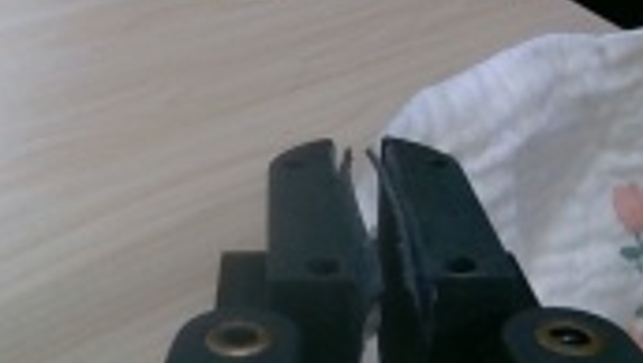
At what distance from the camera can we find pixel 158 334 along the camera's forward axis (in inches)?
11.31

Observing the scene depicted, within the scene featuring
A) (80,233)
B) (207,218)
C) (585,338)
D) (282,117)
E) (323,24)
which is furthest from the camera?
(323,24)

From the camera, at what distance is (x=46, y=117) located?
36.2 centimetres

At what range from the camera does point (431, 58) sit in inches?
20.03

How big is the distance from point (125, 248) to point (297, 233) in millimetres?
241

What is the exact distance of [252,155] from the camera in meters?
0.382

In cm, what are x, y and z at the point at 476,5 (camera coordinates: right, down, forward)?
(11.2, -12.8, 59.0)

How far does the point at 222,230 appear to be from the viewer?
336 mm

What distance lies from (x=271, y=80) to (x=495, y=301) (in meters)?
0.369

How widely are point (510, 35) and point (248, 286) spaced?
0.512m

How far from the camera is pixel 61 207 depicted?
32.1 centimetres

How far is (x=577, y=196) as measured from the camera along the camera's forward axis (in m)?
0.213

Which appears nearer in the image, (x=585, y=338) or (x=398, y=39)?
(x=585, y=338)

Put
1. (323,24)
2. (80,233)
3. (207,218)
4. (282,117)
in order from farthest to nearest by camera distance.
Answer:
(323,24) → (282,117) → (207,218) → (80,233)

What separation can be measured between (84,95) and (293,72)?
0.120m

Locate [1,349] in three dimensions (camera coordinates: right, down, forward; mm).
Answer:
(-106, 56, 264)

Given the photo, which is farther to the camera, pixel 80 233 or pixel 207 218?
pixel 207 218

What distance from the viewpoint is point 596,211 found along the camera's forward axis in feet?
0.715

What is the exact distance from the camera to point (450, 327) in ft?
0.254

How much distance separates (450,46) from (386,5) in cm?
5.5

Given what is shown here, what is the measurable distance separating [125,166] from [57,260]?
0.210 ft

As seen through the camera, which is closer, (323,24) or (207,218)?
(207,218)

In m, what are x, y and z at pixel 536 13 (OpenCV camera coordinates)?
(0.159, -0.126, 0.608)
